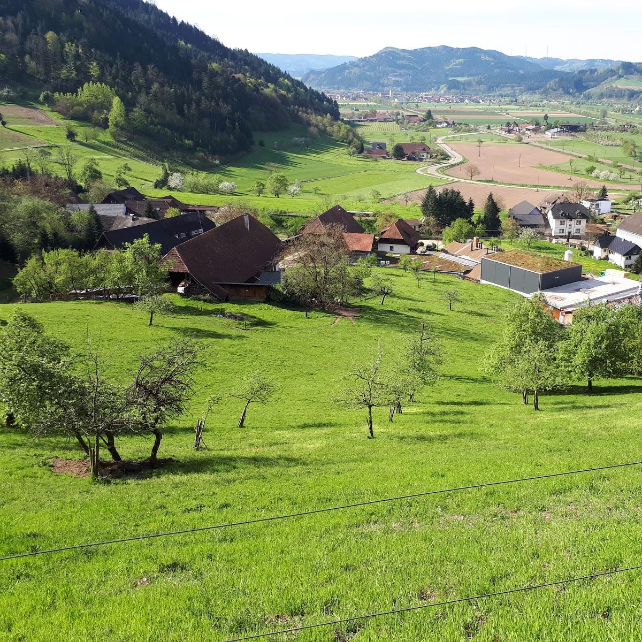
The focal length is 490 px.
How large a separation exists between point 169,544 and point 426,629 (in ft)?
22.1

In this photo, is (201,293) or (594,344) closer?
(594,344)

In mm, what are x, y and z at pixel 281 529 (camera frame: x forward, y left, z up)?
(12375, 997, -5300)

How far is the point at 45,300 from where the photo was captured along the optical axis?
48625mm

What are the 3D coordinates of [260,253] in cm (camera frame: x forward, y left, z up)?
(6275, 781, 864)

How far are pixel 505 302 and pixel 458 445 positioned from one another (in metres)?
45.5

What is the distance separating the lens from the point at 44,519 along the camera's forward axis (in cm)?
1325

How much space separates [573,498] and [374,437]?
11121 mm

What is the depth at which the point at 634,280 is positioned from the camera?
233 ft

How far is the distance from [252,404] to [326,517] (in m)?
17.0

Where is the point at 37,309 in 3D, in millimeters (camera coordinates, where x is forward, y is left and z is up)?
(39031, 22665, 920)

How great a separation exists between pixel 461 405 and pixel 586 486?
651 inches

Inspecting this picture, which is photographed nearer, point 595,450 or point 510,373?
point 595,450

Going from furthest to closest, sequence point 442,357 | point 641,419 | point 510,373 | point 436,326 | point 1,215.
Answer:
point 1,215
point 436,326
point 442,357
point 510,373
point 641,419

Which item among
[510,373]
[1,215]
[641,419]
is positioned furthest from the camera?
[1,215]

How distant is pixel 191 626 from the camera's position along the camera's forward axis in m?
8.45

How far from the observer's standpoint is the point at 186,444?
21.5m

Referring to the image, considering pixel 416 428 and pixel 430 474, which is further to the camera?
pixel 416 428

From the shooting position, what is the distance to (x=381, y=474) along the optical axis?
17.0m

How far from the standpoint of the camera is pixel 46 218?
2628 inches

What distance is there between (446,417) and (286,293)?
2936 cm

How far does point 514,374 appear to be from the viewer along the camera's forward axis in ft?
100

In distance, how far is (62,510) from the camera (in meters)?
14.0
